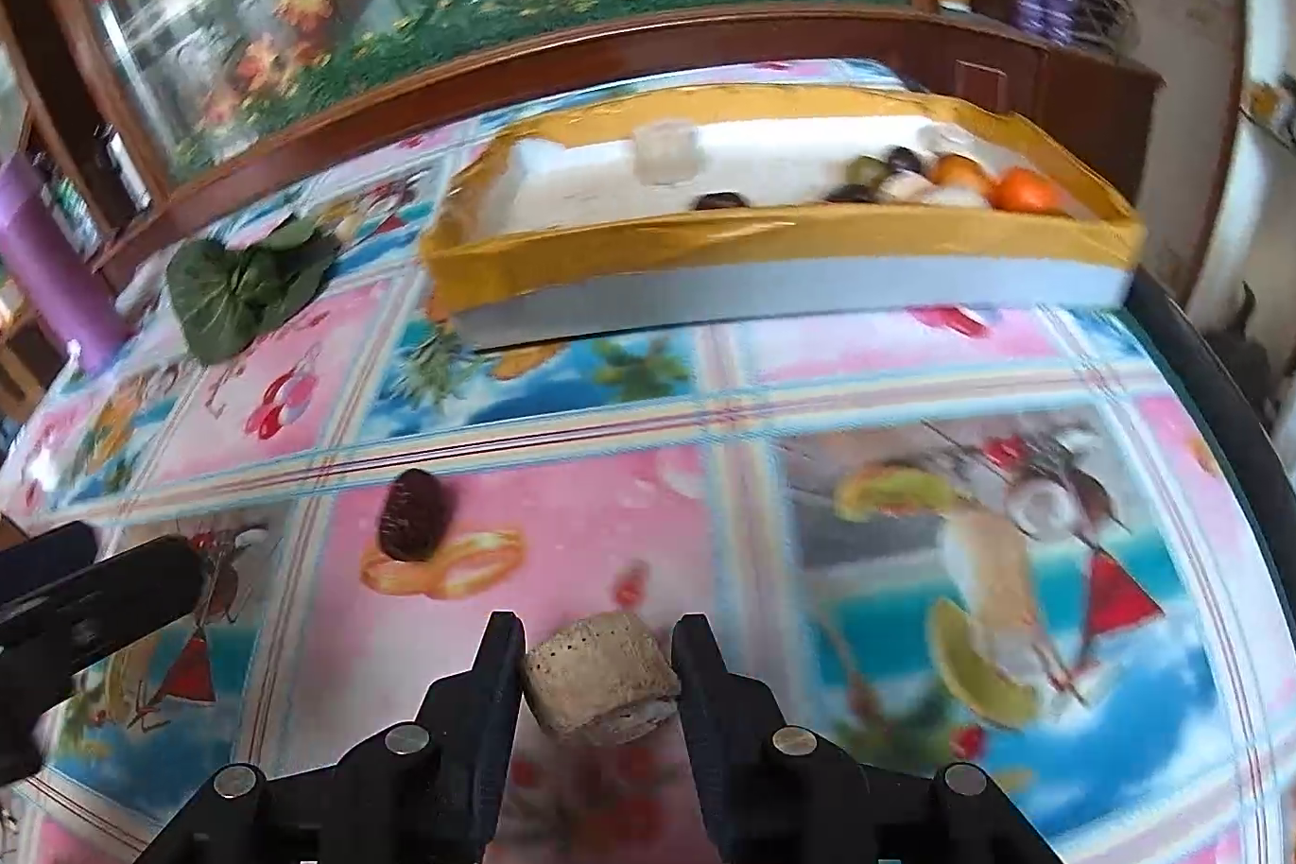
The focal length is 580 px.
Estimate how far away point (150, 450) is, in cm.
25.7
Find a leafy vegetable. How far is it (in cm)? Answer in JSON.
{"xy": [243, 285], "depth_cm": 28.7}
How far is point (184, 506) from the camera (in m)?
0.215
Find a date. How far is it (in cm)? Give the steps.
Location: (414, 522)
Edges: (401, 561), (430, 473)
Apparent size = sqrt((430 - 401)**2 + (561 - 473)**2) = 93 px
Physical size ~ 2.7 cm
Distance = focal length * physical size / apparent size = 580 * 2.7 / 93 = 16.8 cm
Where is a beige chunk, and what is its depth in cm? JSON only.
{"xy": [602, 682], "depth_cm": 10.4}
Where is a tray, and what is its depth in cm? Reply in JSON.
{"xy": [770, 250], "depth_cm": 17.2}
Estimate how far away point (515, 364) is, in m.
0.216
